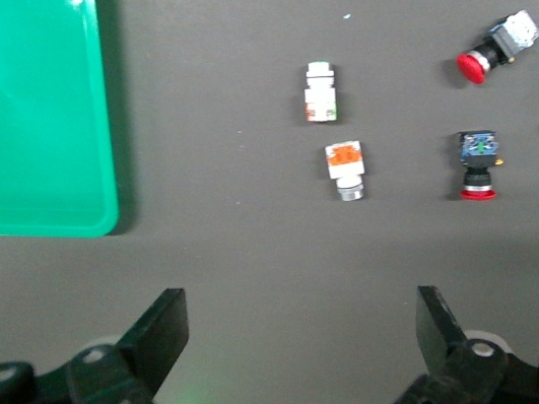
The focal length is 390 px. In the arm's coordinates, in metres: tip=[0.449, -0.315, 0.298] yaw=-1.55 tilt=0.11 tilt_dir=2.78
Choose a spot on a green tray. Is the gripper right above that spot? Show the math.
Green tray: pixel (57, 175)
Spot straight below the gripper: (329, 168)
Gap right in the picture ~ -0.330 m
Gap up in the picture ~ -0.002 m
Picture right, in the arm's axes = (cos(yaw), sin(yaw)) = (cos(-1.55), sin(-1.55)) = (0.021, -1.000)
Picture up, in the arm's axes = (-sin(yaw), cos(yaw)) = (1.000, 0.021)
Move = gap right * picture right + gap up * picture up = -0.330 * (0.021, -1.000) + (-0.002) * (1.000, 0.021) = (-0.009, 0.330) m
Target = tip + move = (0.449, -0.315) + (-0.009, 0.330) = (0.440, 0.015) m
Distance to move = sqrt((-0.009)**2 + 0.330**2) = 0.330 m
Lined up (within 0.02 m)? 0.330 >= 0.02, so no
